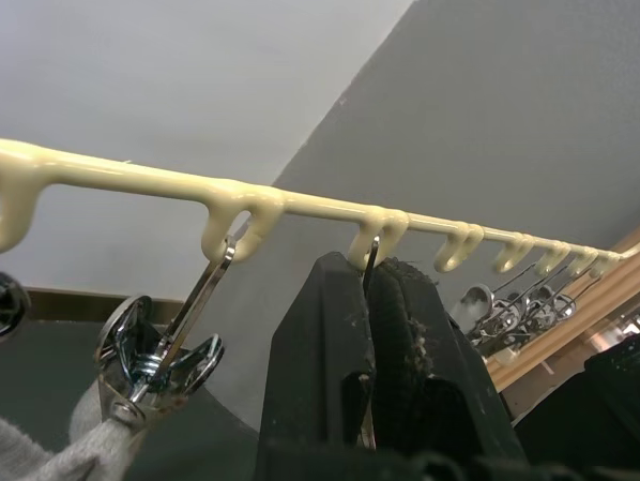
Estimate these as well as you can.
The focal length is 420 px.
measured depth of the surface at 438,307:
3.0 inches.
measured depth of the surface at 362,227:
3.9 inches.
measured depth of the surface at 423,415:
2.5 inches.
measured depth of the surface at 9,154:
2.8 inches.
